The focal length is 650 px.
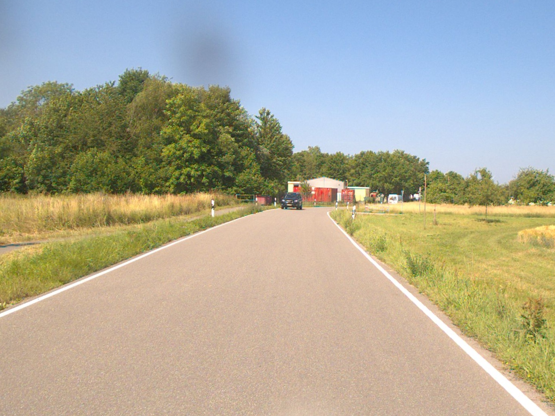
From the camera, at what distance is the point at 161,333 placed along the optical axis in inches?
285

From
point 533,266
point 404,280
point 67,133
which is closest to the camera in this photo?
point 404,280

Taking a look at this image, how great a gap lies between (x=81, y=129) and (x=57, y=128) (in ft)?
9.53

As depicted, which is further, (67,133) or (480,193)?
(67,133)

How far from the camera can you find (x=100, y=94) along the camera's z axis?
8004cm

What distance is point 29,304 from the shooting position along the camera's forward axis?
9.27 metres

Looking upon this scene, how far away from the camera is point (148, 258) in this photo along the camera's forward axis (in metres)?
15.6

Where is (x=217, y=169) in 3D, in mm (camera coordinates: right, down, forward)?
(-6865, -4281, 76061)

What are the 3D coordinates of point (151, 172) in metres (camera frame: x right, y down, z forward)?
(-13.85, -3.74, 73.07)

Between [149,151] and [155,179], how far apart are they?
5.23 m

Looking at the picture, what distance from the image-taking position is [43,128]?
75883mm

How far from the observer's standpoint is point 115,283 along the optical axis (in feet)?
36.9

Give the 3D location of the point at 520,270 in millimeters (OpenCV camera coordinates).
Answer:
(7868, 1919, 20618)

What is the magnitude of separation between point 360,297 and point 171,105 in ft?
229

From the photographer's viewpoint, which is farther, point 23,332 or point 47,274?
point 47,274

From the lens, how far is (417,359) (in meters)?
6.07

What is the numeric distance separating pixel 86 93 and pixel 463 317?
77659mm

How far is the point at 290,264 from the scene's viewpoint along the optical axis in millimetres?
14291

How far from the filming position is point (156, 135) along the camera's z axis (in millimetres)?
78711

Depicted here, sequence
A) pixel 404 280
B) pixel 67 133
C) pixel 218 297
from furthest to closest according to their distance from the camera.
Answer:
pixel 67 133
pixel 404 280
pixel 218 297

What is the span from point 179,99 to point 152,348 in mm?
71116

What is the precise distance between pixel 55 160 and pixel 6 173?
5.40m

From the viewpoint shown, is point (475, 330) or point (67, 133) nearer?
point (475, 330)
